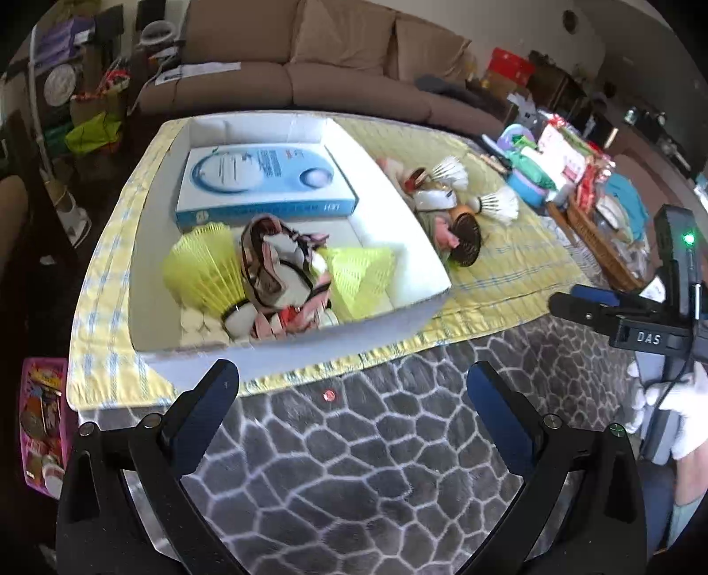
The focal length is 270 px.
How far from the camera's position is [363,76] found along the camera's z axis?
1003 mm

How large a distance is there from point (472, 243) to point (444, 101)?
1200 millimetres

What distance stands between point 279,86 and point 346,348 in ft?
3.374

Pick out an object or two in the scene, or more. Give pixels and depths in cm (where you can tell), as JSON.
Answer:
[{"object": "open white cardboard box", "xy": [425, 248], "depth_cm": 19.3}, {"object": "wicker basket", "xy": [598, 248]}, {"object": "blue-and-white carton", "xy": [266, 186], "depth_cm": 25.1}, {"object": "pink bin", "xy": [42, 425]}]

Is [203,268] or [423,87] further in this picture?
[423,87]

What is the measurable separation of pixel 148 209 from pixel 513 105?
1.844 meters

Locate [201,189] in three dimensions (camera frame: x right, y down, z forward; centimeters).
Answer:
(-14.6, -9.4, 22.5)

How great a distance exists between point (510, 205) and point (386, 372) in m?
0.334

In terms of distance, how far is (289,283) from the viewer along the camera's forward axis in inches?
8.81

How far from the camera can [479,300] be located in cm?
27.2

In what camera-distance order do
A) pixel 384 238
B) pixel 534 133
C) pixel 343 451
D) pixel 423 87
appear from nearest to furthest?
pixel 343 451 → pixel 384 238 → pixel 534 133 → pixel 423 87

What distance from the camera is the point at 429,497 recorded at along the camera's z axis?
0.474 feet

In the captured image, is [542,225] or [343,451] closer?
[343,451]

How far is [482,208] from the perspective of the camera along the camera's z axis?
1.248 feet

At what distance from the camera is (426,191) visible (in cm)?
28.3

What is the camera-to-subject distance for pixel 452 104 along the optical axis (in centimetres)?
109.3

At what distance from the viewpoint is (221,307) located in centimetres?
17.0

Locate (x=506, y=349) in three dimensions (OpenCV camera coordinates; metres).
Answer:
(0.160, 0.065, 0.243)
